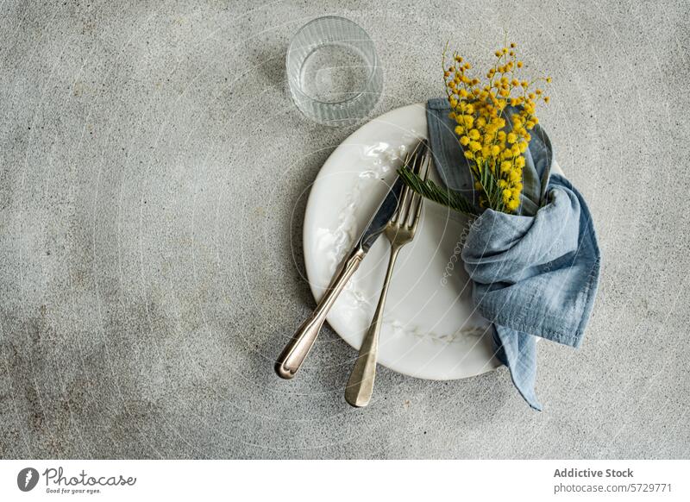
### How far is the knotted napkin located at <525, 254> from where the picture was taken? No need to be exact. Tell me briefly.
Maybe 21 inches.

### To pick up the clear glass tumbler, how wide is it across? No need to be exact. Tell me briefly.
Approximately 3 inches.

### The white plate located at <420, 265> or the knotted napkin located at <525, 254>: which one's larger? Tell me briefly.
The knotted napkin, in real size.

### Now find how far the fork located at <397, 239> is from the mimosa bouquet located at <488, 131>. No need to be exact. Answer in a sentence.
It comes to 4 inches.

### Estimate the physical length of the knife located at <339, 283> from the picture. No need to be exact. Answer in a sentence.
It measures roughly 8 inches.

